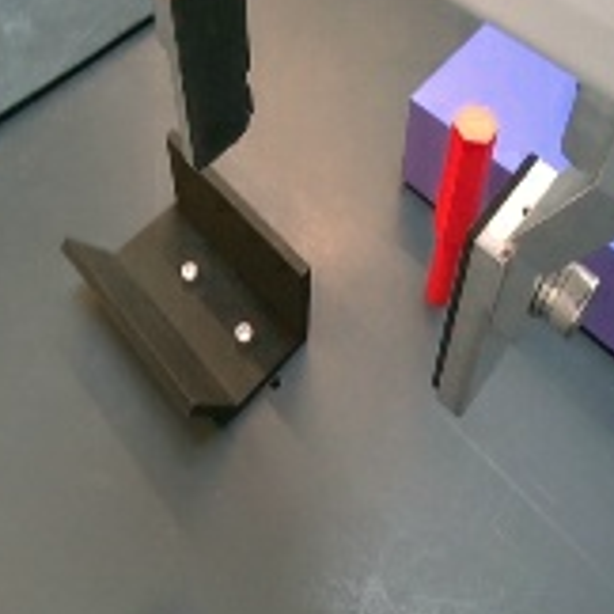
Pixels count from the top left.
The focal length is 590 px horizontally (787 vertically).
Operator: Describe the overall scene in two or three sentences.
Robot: A dark, channel-shaped piece with raised sides rests on a grey surface, with a dark gripper finger just behind it. To the right, a slim red stick stands in front of a purple-blue block, beside a metal gripper finger with a silver bolt. Part of another purple object shows at the right edge.
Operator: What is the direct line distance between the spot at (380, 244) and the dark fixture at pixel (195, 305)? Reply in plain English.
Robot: Straight line: 12cm.
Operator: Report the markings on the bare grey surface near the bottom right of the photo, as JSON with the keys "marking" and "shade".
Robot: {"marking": "a thin, straight diagonal line or scratch, with faint scuffs", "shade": "lighter than the surface"}
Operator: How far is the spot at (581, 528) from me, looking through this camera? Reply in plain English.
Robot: 30cm from the camera.
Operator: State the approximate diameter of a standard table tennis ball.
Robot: About 40 millimetres
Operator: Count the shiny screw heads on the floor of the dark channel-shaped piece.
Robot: Two screw heads
